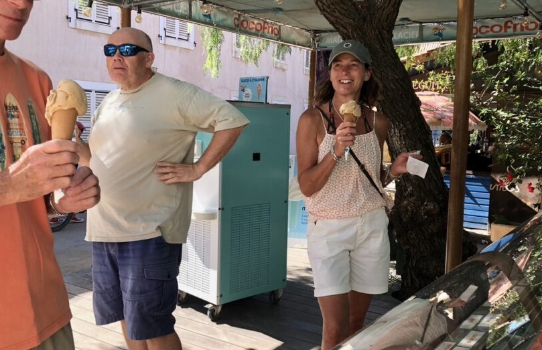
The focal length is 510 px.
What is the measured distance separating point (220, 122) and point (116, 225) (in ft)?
2.78

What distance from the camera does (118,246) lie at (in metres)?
2.89

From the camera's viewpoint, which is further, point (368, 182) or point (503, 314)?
point (368, 182)

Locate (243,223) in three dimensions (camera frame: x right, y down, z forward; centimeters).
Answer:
(-26, 46, 485)

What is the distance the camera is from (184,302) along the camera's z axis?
5.16 metres

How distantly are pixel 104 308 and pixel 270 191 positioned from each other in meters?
2.35

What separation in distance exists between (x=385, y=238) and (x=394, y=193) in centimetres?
432

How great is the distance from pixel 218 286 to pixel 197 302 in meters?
0.68

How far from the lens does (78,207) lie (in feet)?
5.09

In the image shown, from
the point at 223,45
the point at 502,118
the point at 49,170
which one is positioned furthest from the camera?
the point at 223,45

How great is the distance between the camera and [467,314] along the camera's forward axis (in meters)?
1.47

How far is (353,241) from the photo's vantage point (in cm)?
274

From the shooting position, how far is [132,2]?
18.2 feet

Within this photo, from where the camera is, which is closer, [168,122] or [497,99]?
[168,122]

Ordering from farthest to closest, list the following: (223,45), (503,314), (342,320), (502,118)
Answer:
(223,45)
(502,118)
(342,320)
(503,314)

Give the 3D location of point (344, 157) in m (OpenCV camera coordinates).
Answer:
(0.38, -0.09, 2.69)

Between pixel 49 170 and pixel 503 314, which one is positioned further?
pixel 503 314

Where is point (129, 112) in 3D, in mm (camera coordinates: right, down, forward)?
(-811, -358, 2880)

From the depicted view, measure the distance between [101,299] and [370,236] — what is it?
5.29 feet

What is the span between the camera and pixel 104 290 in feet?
9.88

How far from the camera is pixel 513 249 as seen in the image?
1859 millimetres

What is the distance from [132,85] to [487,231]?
8.01 metres

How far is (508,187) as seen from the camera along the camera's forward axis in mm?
8730
